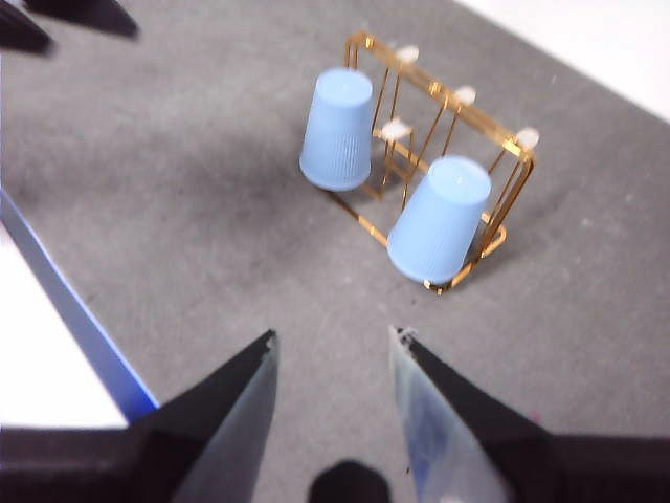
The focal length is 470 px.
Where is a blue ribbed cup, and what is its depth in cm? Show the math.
Location: (338, 135)
Opposite edges: (334, 190), (338, 68)
Size in pixels = sqrt((338 - 334)^2 + (190 - 68)^2) = 122 px
Actual size: about 12.5 cm
Depth = focal length * actual size / size in pixels = 470 * 12.5 / 122 = 48.2 cm
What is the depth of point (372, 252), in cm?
53.3
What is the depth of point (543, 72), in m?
0.737
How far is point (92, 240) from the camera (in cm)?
50.8
